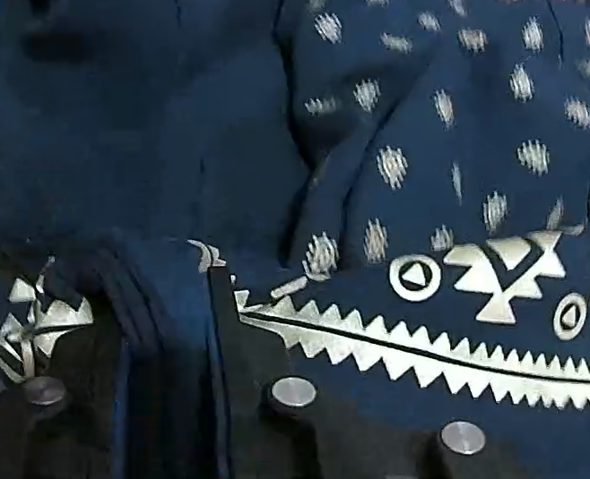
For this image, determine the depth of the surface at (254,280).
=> 14.2 cm.
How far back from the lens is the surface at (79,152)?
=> 13.0 cm.
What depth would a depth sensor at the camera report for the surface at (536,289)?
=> 15.2 cm.
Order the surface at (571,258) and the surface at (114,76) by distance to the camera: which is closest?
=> The surface at (114,76).
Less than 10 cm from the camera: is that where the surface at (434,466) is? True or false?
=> True.
